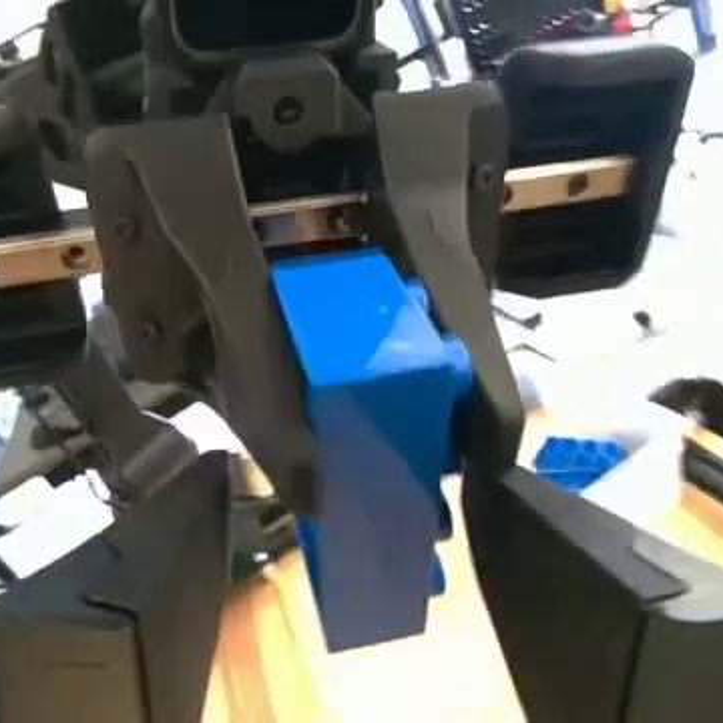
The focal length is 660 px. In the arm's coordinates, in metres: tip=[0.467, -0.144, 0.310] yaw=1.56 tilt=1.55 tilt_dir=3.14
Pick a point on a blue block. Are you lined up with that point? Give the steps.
Blue block: at (388, 374)
Spot straight below the gripper: (354, 474)
Error right in the image ≈ 0.012 m
Error up in the image ≈ -0.008 m (measured in the arm's xy plane; from this camera angle, the point appears above the landing spot)
Image right, in the arm's axes = (cos(yaw), sin(yaw)) = (cos(1.56), sin(1.56)) = (0.011, 1.000)
Image up, in the arm's axes = (-sin(yaw), cos(yaw)) = (-1.000, 0.011)
Move = error right × image right + error up × image up = 0.012 × (0.011, 1.000) + (-0.008) × (-1.000, 0.011) = (0.008, 0.012) m
Goal = tip + move = (0.467, -0.144) + (0.008, 0.012) = (0.475, -0.132) m
Length of the move = √(0.008² + 0.012²) = 0.014 m
Lined up (within 0.02 m)? 0.014 < 0.02, so yes
